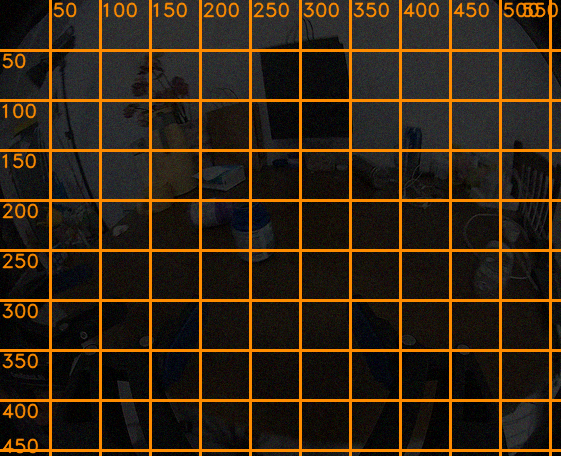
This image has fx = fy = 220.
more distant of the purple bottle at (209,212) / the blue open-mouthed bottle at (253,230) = purple bottle
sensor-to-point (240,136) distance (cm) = 70.9
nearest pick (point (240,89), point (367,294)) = point (367,294)
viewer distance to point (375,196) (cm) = 50.2
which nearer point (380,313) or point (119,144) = point (380,313)
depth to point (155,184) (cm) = 60.8
